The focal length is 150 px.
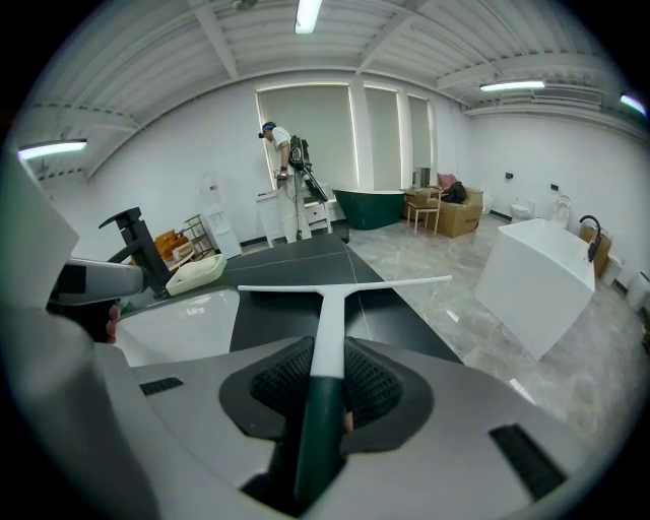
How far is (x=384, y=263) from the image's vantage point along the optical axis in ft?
5.280

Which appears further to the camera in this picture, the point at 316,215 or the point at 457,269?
the point at 316,215

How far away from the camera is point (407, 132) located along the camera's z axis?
7.610 ft

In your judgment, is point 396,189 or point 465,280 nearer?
point 465,280

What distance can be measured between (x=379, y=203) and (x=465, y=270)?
152.6cm

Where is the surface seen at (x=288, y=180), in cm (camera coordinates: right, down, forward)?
(-43.0, -90.1, 154.0)

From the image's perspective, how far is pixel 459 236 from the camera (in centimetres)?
194.7

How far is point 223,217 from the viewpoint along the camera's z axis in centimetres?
200.5

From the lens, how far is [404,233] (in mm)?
2202

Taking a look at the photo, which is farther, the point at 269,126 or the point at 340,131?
the point at 340,131

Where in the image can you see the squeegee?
[325, 336]

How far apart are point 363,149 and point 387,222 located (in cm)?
143.8

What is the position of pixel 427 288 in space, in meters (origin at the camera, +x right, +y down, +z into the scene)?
(0.878, 0.238, 1.216)

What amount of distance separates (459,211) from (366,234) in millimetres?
1437

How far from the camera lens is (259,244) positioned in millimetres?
2652

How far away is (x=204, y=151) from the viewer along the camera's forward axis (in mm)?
1751

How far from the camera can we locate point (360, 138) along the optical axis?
2301mm

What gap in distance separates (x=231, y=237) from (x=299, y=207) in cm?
124.6
